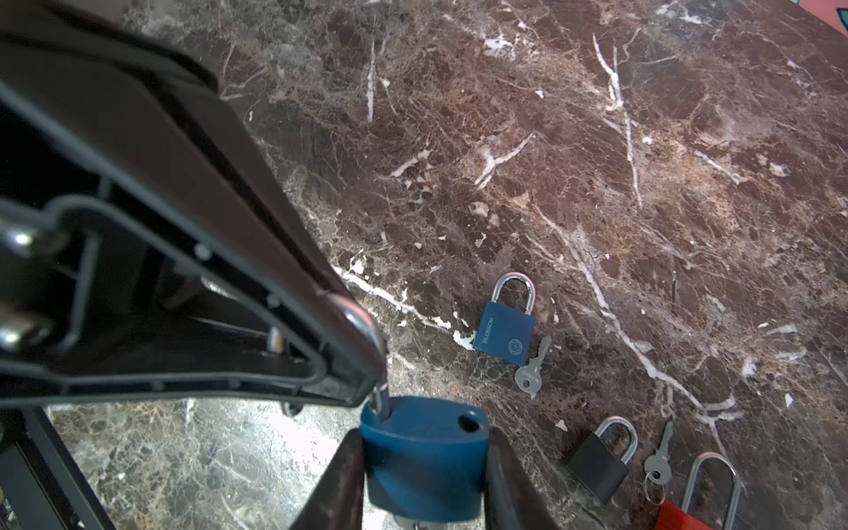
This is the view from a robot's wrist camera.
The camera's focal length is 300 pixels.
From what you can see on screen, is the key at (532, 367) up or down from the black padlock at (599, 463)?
up
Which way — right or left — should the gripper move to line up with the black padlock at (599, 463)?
right
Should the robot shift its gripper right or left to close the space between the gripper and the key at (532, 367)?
right
